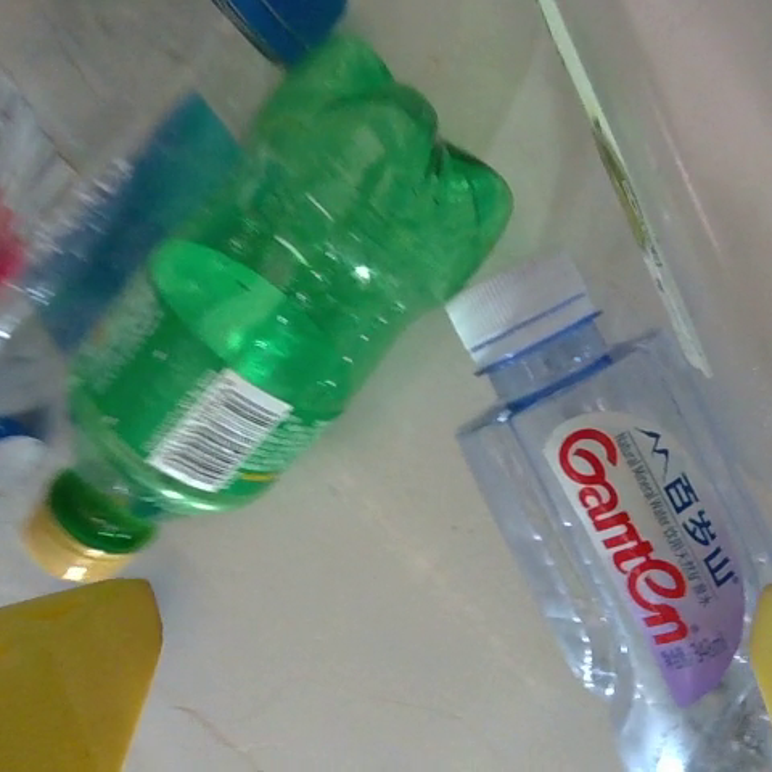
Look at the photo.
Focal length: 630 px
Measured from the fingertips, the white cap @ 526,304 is 68 mm away.
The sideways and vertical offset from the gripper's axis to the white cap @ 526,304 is 15 mm right and 27 mm up.
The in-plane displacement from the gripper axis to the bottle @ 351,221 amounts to 22 mm left and 43 mm up.
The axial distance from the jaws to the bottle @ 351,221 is 65 mm.
